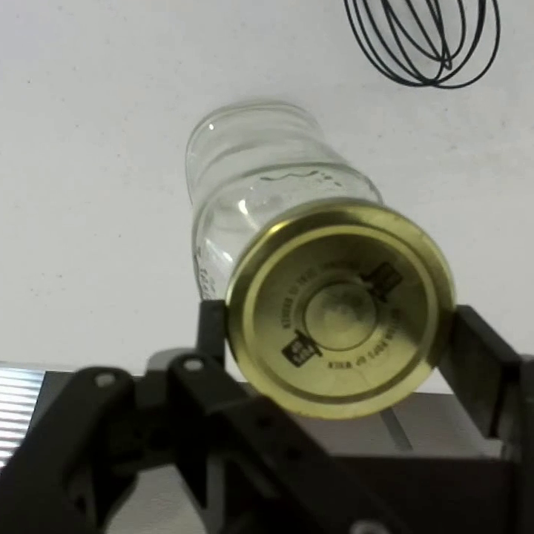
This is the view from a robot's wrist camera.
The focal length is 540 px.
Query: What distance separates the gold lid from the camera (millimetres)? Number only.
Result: 153
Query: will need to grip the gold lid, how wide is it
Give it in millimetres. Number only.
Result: 63
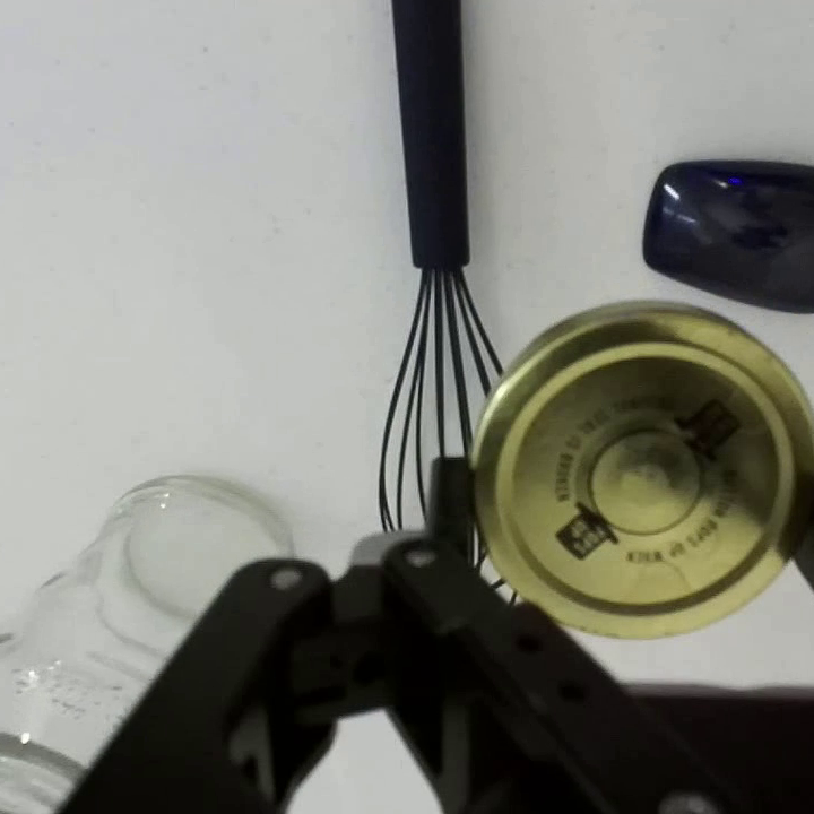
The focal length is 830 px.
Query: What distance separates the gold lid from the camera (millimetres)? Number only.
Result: 159
